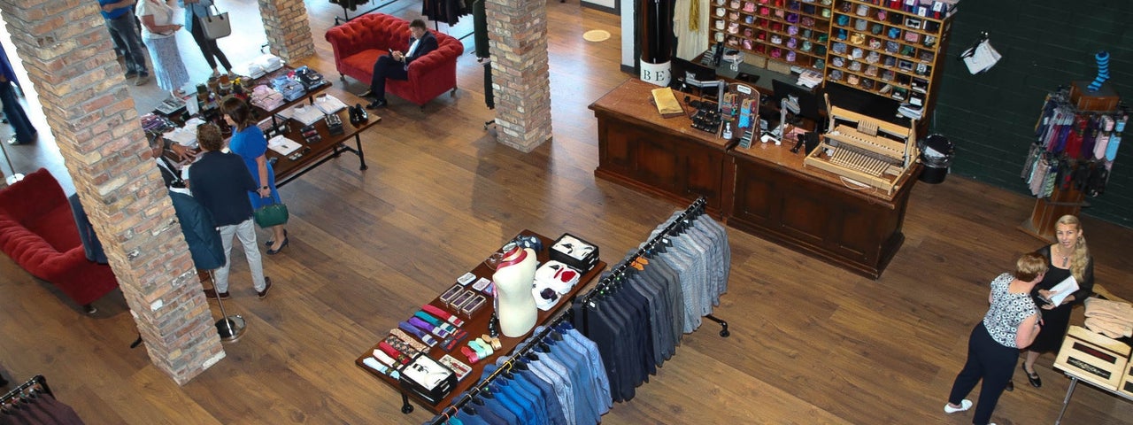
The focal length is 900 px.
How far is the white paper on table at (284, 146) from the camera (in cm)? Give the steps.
Endpoints: (269, 139), (295, 151)
Physical span: about 26.8 cm
Span in pixels = sqrt((295 - 269)^2 + (151 - 139)^2) = 29 px
Distance = focal length * physical span / span in pixels = 900 * 26.8 / 29 = 831.7 cm
